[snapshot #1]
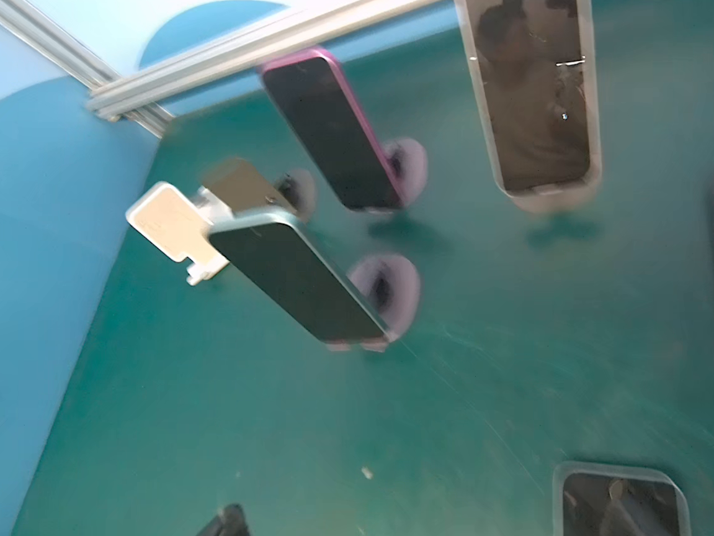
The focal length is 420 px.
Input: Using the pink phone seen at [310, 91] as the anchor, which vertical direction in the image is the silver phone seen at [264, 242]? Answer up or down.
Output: down
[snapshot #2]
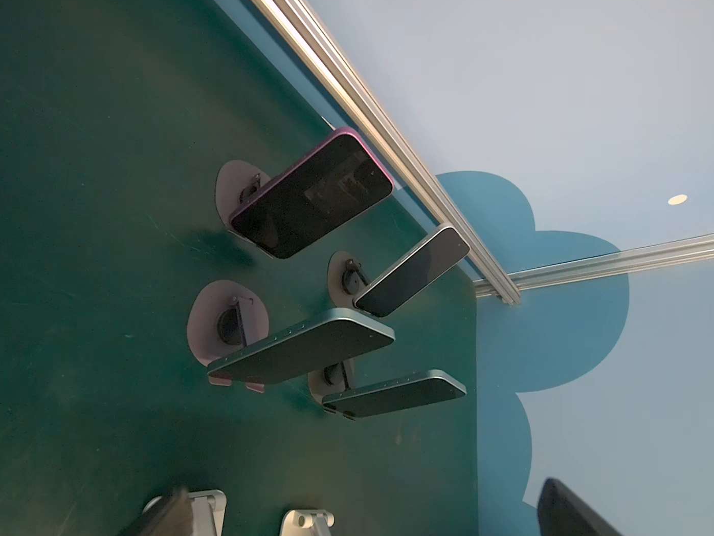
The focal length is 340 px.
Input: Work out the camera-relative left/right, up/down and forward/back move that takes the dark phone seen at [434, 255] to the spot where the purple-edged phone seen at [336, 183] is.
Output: left by 10.4 cm, up by 4.4 cm, back by 10.9 cm
